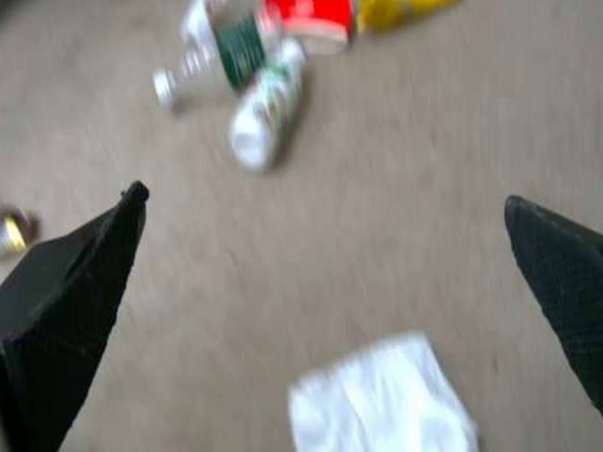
Input: what depth is the white tissue at
Not visible? Then just say "skip".
Output: around 27.6 centimetres
Input: More than 80 centimetres between the camera and point x=298, y=317?
Output: no
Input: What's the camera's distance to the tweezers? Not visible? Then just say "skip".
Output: skip
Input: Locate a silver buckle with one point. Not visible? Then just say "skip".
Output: skip
